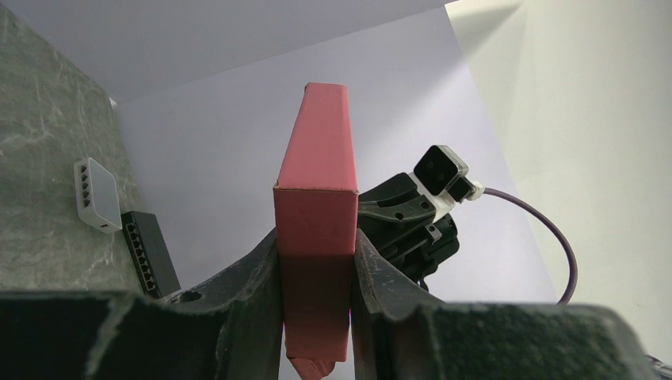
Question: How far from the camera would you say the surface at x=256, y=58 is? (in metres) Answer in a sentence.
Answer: Seen from the camera, the surface at x=256, y=58 lies at a depth of 0.846 m.

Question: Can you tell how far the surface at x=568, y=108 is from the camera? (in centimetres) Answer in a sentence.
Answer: The distance between the lens and the surface at x=568, y=108 is 101.9 cm.

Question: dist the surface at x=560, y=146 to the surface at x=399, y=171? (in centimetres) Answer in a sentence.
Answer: distance from the surface at x=560, y=146 to the surface at x=399, y=171 is roughly 53.2 cm

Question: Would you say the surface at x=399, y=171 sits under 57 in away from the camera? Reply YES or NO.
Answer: YES

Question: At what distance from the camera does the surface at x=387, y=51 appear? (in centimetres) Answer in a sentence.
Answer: From the viewpoint of this photo, the surface at x=387, y=51 is 90.6 cm away.

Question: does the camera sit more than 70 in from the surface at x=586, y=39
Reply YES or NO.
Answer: NO

